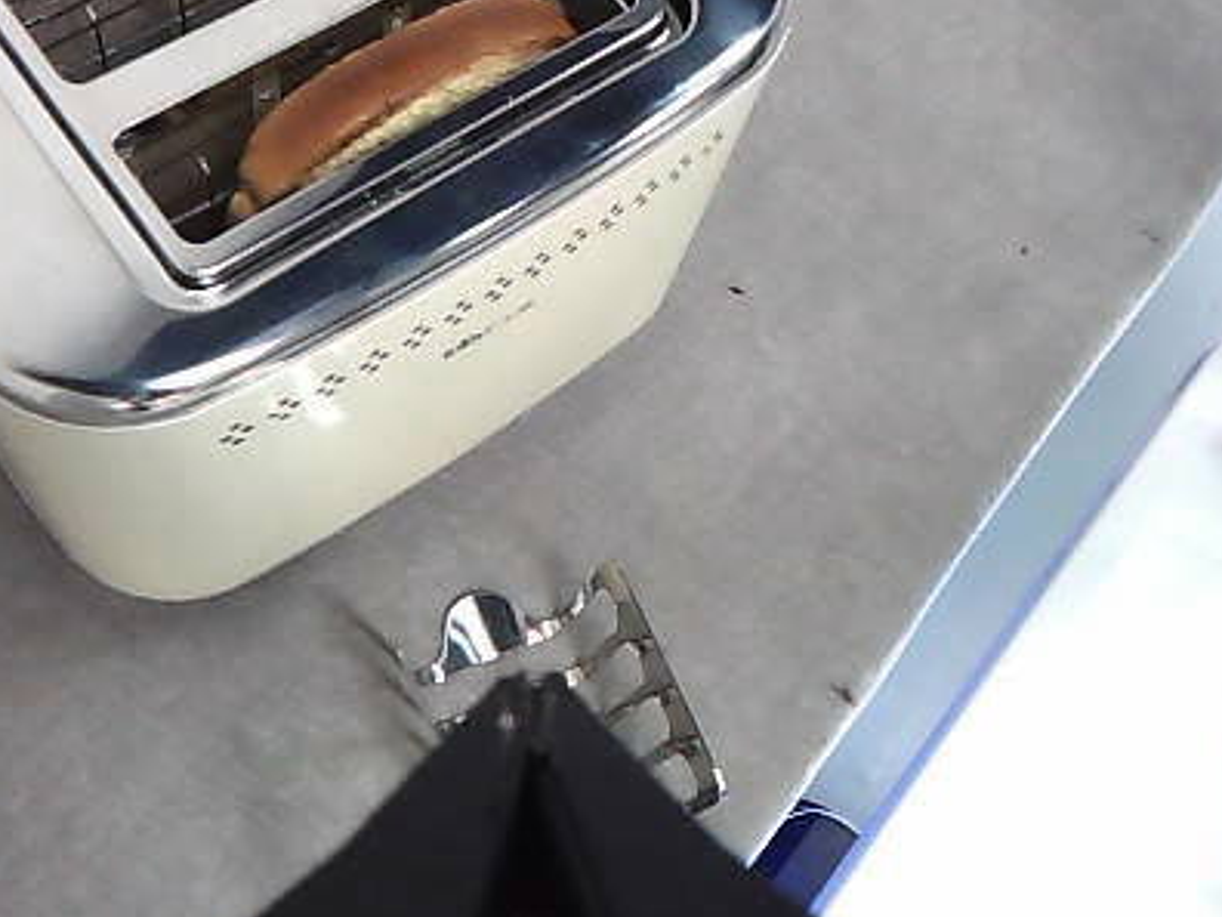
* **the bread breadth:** 2.5 centimetres.
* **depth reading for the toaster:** 33.8 centimetres.
